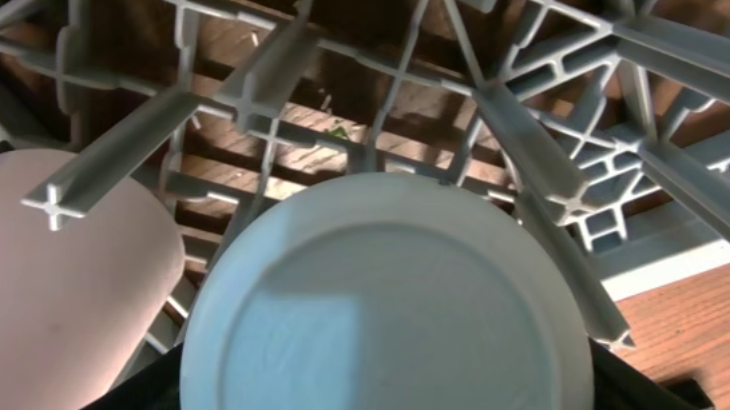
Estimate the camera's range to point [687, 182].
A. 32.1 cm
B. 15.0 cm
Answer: B.
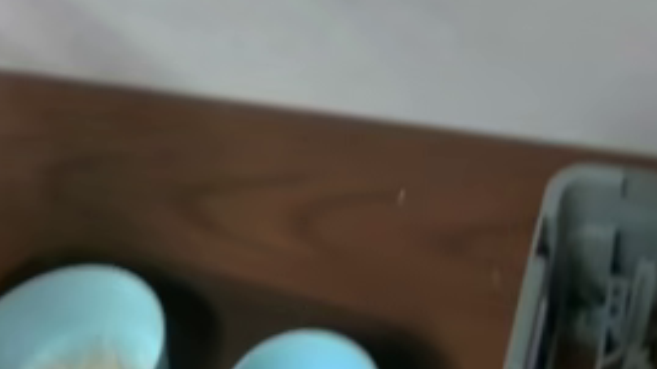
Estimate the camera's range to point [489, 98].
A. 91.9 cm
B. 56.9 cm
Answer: B.
